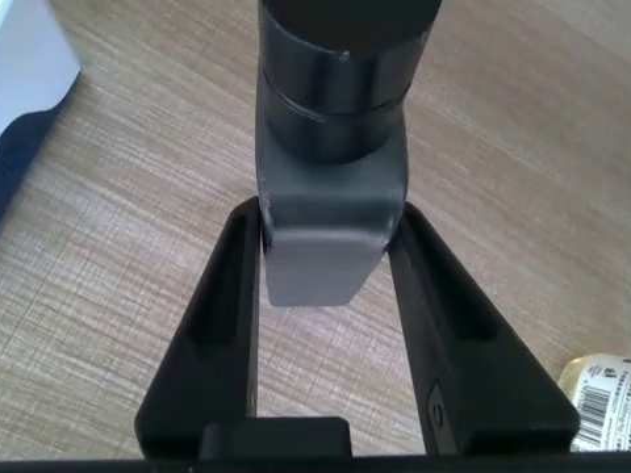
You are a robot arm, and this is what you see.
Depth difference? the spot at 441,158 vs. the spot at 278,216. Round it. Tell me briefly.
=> 14 cm, approximately.
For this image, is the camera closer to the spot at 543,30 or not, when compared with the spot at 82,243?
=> No.
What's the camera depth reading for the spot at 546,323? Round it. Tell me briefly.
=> Somewhere near 24 cm.
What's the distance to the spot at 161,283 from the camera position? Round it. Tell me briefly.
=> About 18 cm from the camera.
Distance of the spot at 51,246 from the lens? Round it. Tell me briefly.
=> The spot at 51,246 sits about 17 cm away.
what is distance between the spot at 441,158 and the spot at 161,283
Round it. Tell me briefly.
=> Best guess: 16 cm.
